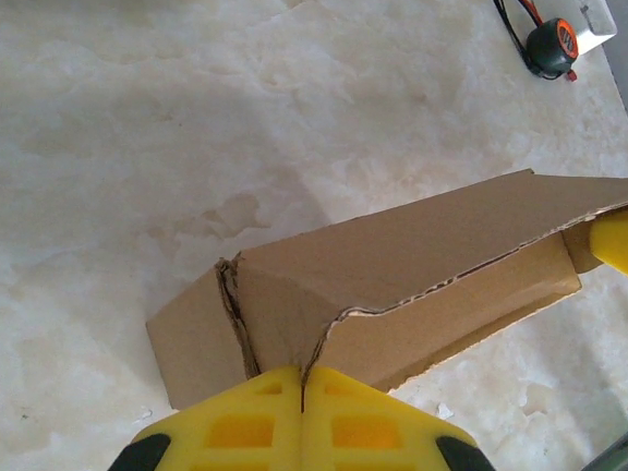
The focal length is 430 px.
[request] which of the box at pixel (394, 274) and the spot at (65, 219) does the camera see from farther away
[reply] spot at (65, 219)
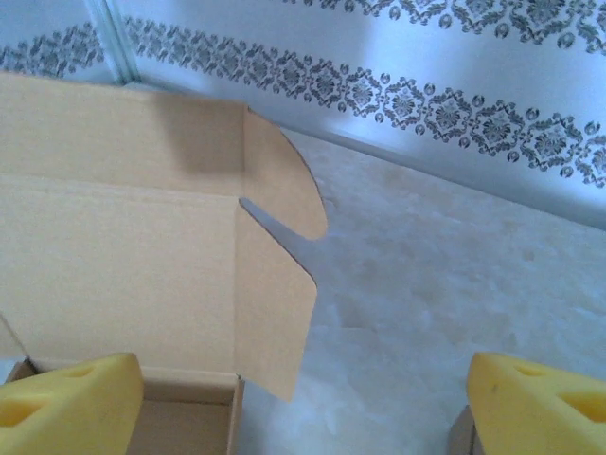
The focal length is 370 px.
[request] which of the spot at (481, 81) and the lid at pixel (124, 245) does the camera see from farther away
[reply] spot at (481, 81)
